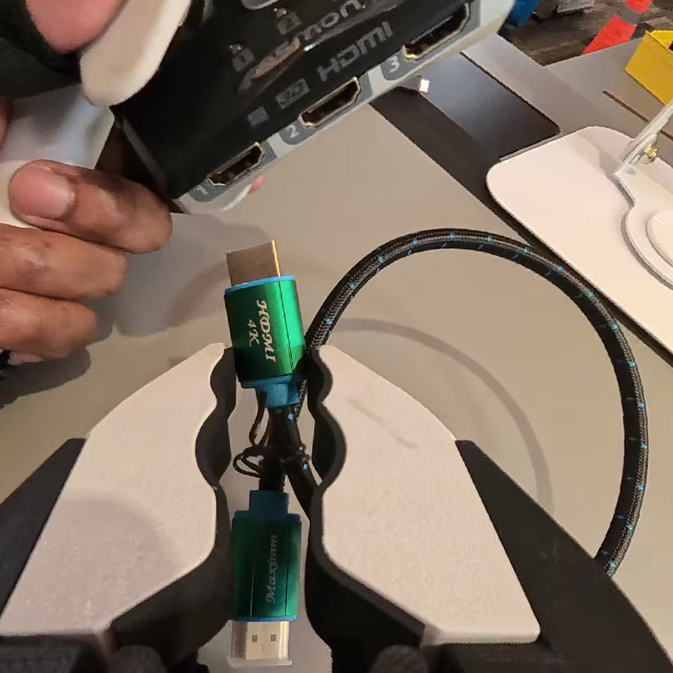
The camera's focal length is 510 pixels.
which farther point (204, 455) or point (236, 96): point (236, 96)
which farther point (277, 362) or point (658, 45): point (658, 45)
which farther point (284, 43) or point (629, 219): point (629, 219)
